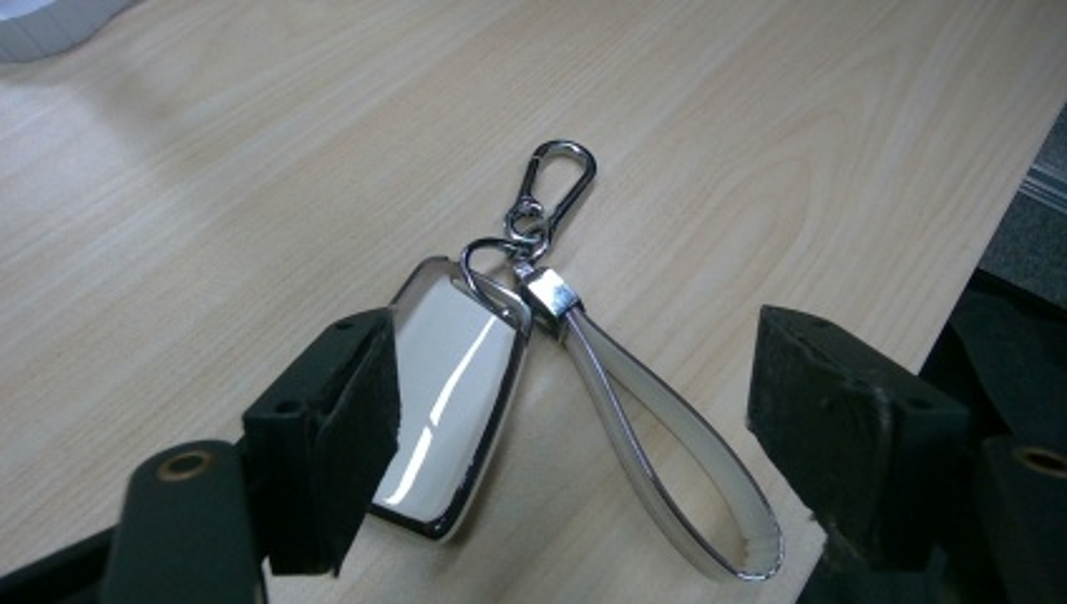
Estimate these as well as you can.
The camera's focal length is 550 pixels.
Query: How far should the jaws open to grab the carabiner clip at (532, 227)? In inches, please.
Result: Roughly 0.7 in.
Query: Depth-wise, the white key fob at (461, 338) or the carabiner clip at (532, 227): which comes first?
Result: The white key fob.
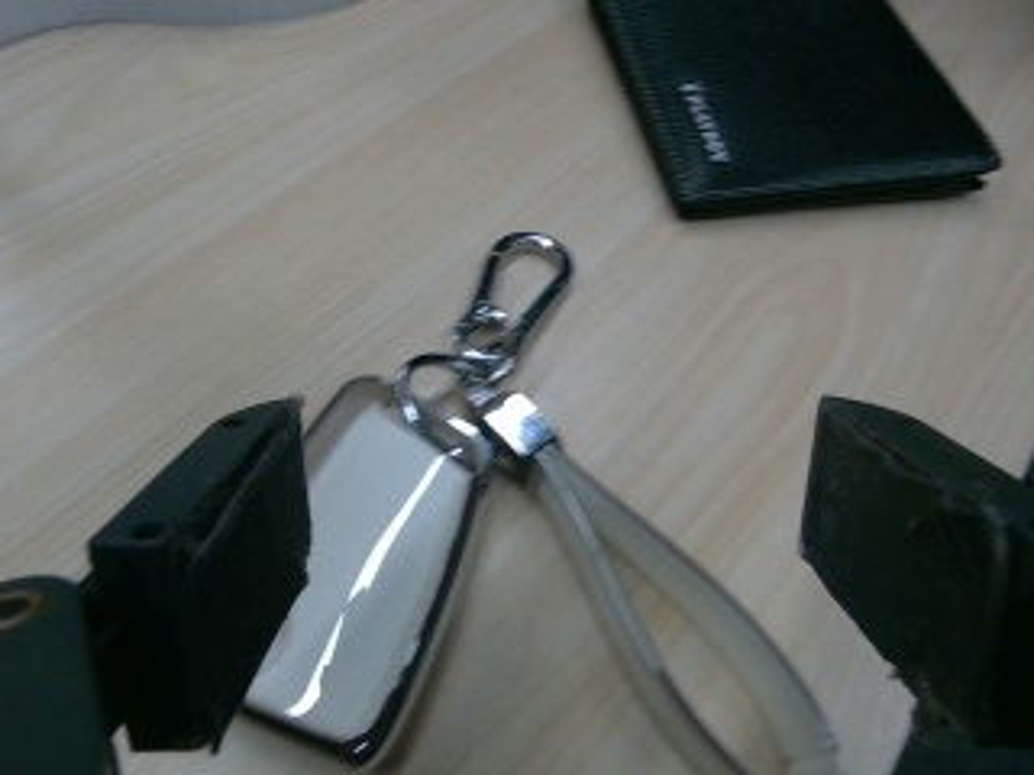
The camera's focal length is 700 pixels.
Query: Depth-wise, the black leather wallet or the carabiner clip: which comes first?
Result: The carabiner clip.
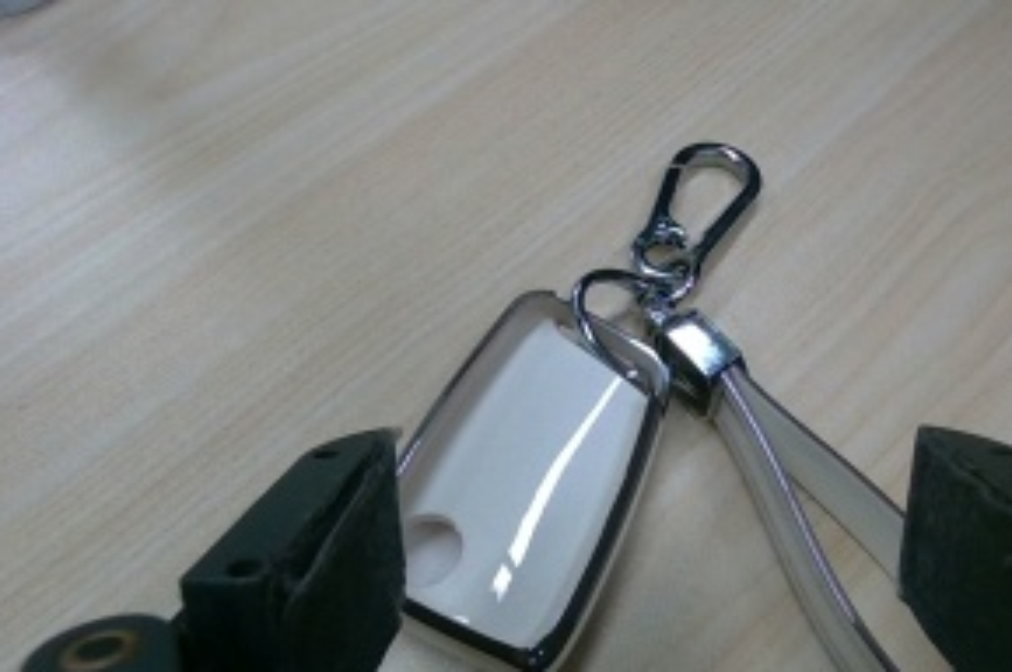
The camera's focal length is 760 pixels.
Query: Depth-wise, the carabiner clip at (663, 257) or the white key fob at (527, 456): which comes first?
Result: The white key fob.
